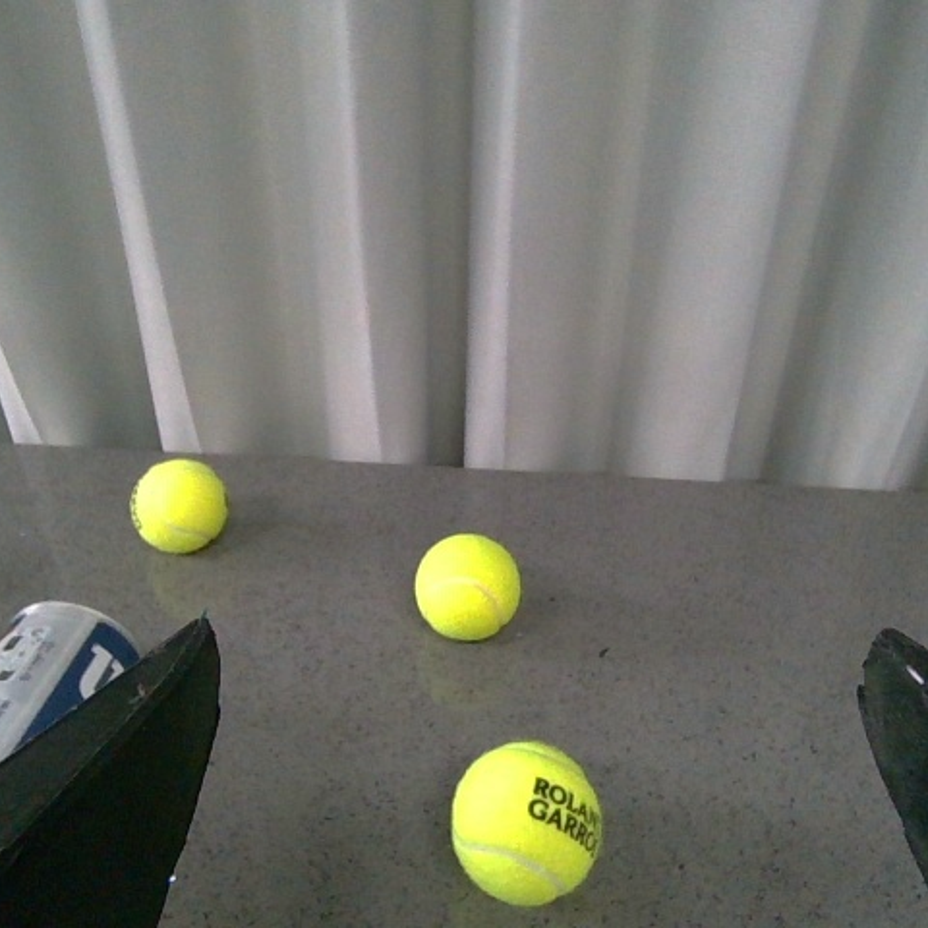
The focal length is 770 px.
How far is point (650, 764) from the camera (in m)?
0.421
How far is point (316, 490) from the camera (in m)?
0.662
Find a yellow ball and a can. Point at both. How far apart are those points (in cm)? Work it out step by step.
Yellow ball: pixel (526, 811), depth ~ 32.6 cm
Can: pixel (28, 662), depth ~ 31.7 cm
Difference across the image ~ 21.8 cm
Depth difference = 32.6 - 31.7 = 0.9 cm
Straight-line distance = sqrt(difference across the image**2 + depth difference**2) = sqrt(21.8**2 + 0.9**2) = 21.8 cm
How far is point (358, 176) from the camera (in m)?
0.561
